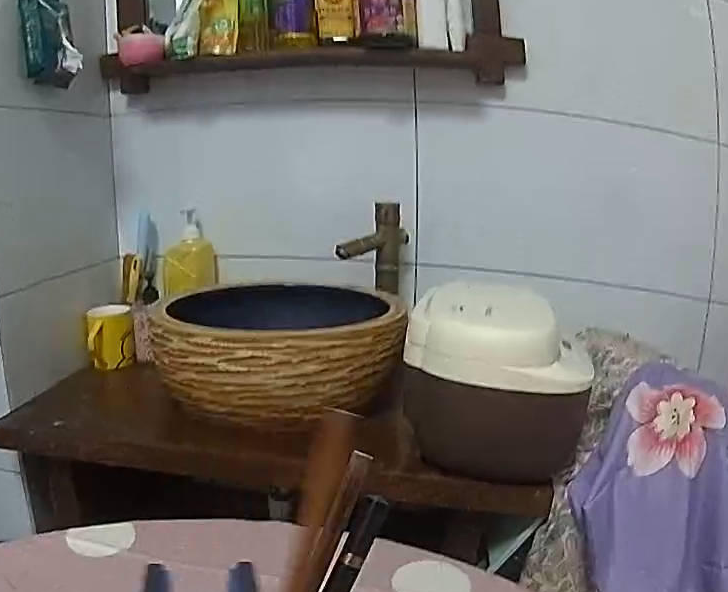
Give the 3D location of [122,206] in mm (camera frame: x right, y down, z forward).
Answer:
(-467, -191, 1153)

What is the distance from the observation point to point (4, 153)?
804mm

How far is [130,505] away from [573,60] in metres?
1.081

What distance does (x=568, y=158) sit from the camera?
1056mm

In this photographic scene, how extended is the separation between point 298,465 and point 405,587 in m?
0.256

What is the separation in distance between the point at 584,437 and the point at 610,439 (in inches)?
1.73

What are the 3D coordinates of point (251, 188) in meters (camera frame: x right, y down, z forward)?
(-0.200, -0.202, 1.123)

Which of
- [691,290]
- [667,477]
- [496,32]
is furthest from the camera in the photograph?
[691,290]

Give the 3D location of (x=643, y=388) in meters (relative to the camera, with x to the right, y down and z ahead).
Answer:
(0.362, 0.096, 0.725)

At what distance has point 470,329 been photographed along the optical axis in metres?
0.650

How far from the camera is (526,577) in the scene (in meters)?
0.689

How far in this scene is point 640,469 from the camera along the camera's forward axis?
65.6cm

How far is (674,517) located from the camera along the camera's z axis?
0.613 m

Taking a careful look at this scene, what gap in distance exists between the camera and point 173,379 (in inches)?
31.30

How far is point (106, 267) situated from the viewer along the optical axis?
111.6cm

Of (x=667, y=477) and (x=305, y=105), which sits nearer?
(x=667, y=477)

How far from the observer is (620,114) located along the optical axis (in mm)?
1029

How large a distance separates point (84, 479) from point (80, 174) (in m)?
0.553

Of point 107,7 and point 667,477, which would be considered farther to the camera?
point 107,7

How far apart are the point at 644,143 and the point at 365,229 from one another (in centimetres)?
55.7

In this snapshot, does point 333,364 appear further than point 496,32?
No

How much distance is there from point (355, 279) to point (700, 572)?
2.496 ft

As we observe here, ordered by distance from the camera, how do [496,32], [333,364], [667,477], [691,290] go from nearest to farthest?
1. [667,477]
2. [333,364]
3. [496,32]
4. [691,290]
